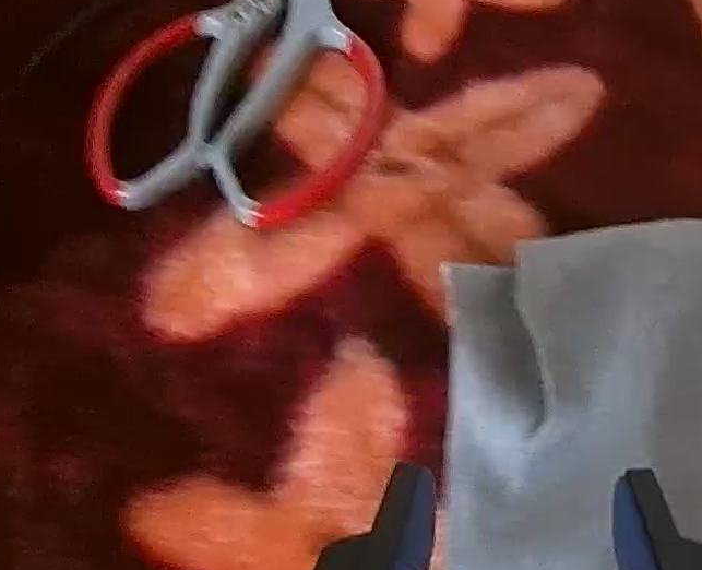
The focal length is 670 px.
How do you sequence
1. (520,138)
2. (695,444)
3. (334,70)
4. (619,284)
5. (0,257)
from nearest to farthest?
(695,444) < (619,284) < (0,257) < (520,138) < (334,70)

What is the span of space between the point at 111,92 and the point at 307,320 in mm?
121

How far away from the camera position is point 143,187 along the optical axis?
210 millimetres

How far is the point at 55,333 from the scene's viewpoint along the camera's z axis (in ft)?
0.607

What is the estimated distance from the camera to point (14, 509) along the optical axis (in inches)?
6.15

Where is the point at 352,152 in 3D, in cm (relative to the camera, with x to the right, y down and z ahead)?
(-0.1, -4.3, 21.9)

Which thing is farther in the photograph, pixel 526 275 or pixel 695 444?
pixel 526 275

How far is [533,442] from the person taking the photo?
157mm

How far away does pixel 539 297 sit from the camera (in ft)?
0.576

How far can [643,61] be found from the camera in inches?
9.65

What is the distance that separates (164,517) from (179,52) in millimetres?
175

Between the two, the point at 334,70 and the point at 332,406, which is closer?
the point at 332,406

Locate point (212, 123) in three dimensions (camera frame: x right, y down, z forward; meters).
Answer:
(-0.050, -0.055, 0.225)

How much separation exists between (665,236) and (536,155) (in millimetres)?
58

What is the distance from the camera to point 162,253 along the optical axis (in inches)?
7.95

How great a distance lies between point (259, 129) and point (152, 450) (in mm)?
114

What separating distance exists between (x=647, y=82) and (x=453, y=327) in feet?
0.463

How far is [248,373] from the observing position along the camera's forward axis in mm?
180

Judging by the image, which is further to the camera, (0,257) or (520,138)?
(520,138)

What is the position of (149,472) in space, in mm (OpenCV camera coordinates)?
(-55, 47, 166)

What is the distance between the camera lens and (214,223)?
207mm

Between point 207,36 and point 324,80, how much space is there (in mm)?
56

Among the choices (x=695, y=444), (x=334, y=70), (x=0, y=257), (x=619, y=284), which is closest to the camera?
(x=695, y=444)
